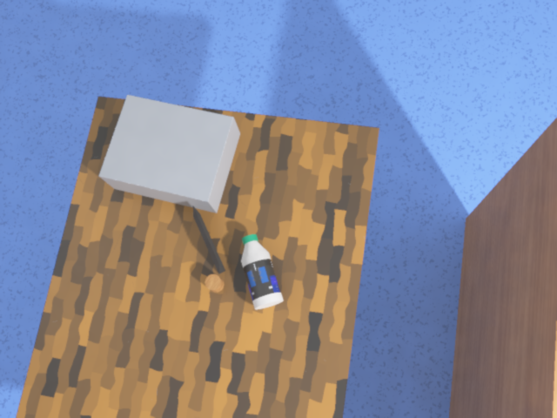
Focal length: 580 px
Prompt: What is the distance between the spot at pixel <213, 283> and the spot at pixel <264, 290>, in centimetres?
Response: 11

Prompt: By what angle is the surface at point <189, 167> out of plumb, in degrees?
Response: 90

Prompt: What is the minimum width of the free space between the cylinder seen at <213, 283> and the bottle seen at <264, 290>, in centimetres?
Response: 5

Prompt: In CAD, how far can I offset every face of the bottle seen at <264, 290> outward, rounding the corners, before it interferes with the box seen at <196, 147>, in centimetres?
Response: 8

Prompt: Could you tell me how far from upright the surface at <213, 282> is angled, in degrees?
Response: 90

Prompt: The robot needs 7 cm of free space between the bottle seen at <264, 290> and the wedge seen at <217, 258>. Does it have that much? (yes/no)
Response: No.

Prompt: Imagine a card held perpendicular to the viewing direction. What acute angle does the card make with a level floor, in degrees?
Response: 16

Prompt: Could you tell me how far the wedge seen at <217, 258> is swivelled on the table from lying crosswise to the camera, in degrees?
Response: 65

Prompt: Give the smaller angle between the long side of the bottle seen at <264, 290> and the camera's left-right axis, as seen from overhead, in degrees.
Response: 73

